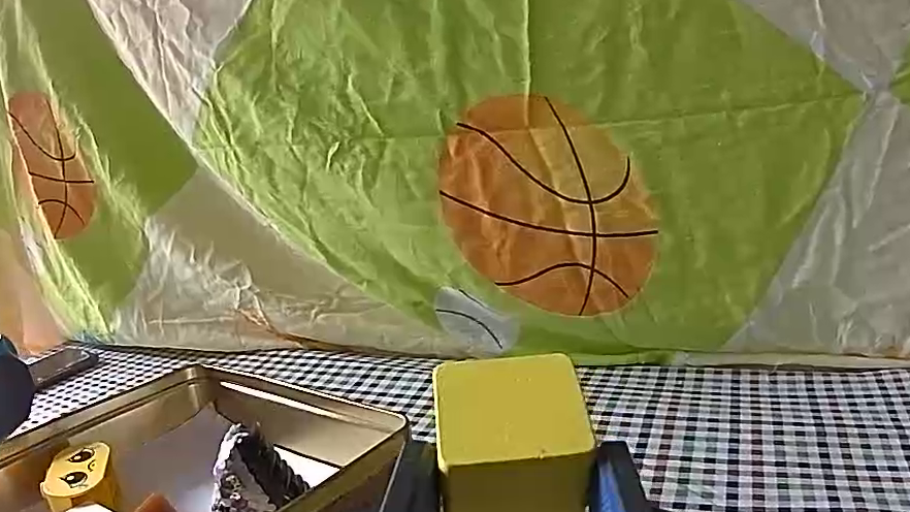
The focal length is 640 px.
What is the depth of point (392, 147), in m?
0.453
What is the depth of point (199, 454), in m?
0.354
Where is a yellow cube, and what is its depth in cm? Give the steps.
Location: (511, 421)
Opposite edges: (436, 452), (594, 440)
Size in the image = sqrt((594 - 436)**2 + (452 - 440)**2) = 158 px
Actual size ~ 2.9 cm
Distance = focal length * actual size / size in the image = 640 * 2.9 / 158 = 11.7 cm
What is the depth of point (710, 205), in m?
0.418
